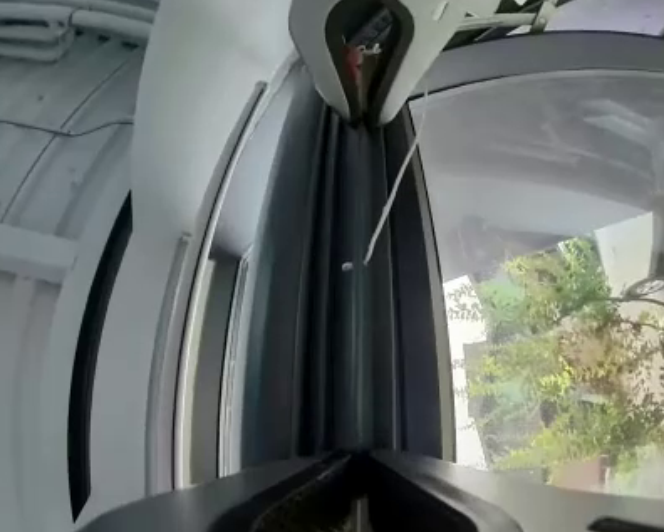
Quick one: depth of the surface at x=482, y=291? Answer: approximately 17.3 cm
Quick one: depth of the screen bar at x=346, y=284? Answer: approximately 12.8 cm
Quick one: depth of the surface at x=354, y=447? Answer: approximately 9.1 cm
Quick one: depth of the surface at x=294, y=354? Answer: approximately 11.4 cm
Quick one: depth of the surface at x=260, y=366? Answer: approximately 11.4 cm
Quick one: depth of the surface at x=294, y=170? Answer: approximately 16.7 cm
